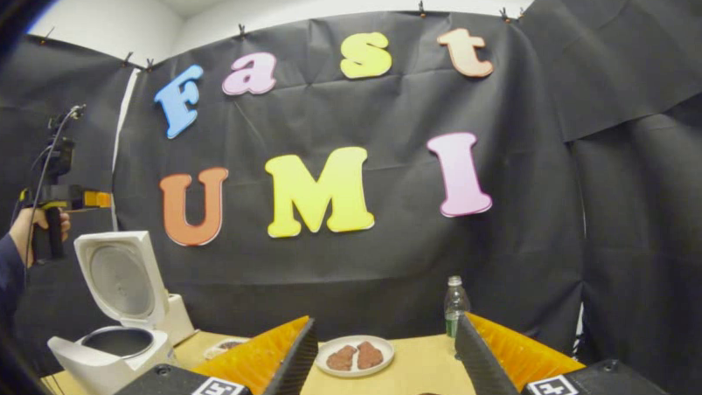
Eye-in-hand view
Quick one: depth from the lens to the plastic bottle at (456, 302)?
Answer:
approx. 572 millimeters
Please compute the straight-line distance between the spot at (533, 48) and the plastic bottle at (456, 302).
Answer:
approx. 1200 millimeters
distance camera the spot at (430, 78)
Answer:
approx. 917 millimeters
